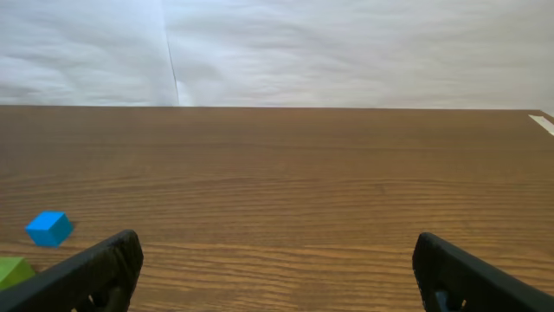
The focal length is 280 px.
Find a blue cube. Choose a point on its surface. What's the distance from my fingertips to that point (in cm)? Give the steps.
Where the fingertips would meet: at (276, 246), depth ≈ 9.9 cm
Blue cube: at (48, 228), depth ≈ 29.9 cm
Forward = object depth − fingertip depth = 29.9 − 9.9 = 20.0 cm
Right of the fingertips ≈ -24.3 cm
Down from the fingertips ≈ 4.3 cm
Straight-line distance = √(forward² + right² + down²) = √(20.0² + (-24.3)² + 4.3²) = 31.8 cm
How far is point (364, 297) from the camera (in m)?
0.26
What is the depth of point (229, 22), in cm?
54.1
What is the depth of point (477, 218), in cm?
34.9
